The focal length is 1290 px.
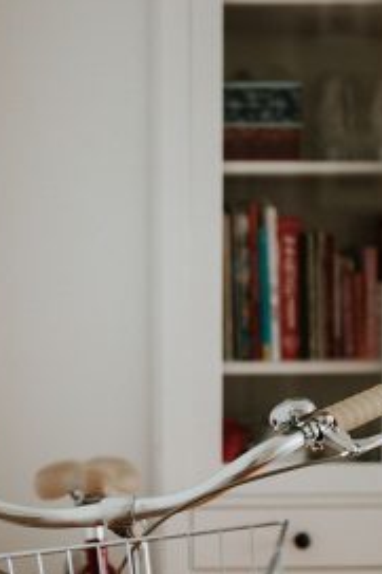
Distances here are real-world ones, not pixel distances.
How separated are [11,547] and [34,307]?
1.61 feet

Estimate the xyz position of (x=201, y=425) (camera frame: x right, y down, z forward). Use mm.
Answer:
(19, 245, 2277)

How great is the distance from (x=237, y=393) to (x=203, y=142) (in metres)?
0.45

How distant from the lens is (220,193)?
2317 mm

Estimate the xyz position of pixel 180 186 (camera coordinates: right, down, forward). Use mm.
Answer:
(-19, -175, 2300)

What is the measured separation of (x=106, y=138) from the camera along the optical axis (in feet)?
8.67

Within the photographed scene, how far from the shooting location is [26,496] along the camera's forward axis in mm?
2590

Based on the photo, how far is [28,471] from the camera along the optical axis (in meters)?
2.59

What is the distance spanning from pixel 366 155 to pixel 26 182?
69 centimetres

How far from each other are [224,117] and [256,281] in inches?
11.8

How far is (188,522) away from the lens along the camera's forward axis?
87.3 inches

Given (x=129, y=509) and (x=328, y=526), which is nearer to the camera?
(x=129, y=509)

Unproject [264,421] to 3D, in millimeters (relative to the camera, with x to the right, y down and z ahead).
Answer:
(136, 246, 2360)

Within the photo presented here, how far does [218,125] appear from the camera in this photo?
7.62 ft

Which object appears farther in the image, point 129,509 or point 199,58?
point 199,58

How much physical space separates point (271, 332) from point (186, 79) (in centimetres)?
47

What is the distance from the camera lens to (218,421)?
7.50 ft

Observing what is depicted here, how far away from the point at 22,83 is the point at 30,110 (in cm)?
6

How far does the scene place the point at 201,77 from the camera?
7.60 ft

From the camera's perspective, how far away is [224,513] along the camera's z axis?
224 cm

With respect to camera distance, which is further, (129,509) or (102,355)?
(102,355)
